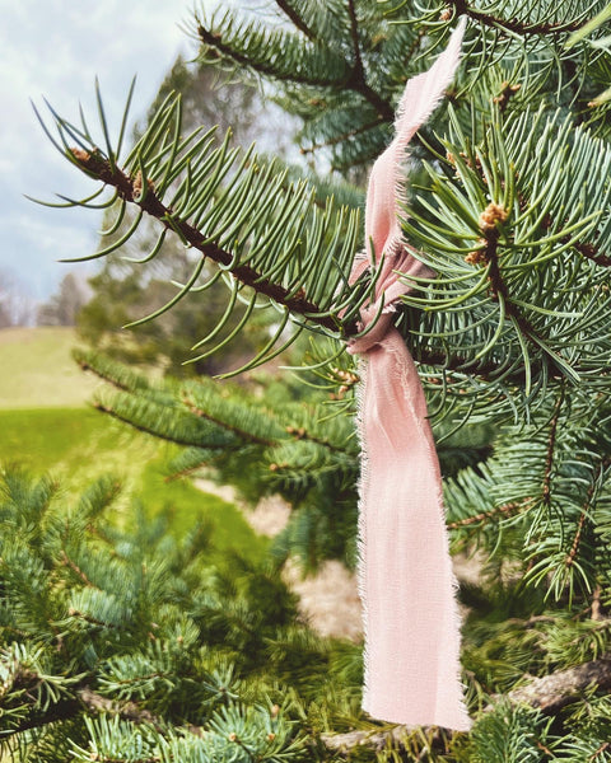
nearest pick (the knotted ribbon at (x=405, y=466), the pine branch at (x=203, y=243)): the pine branch
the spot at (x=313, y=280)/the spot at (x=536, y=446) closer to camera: the spot at (x=313, y=280)
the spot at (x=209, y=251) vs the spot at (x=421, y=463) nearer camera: the spot at (x=209, y=251)
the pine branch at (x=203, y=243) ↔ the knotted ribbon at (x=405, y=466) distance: 139 mm
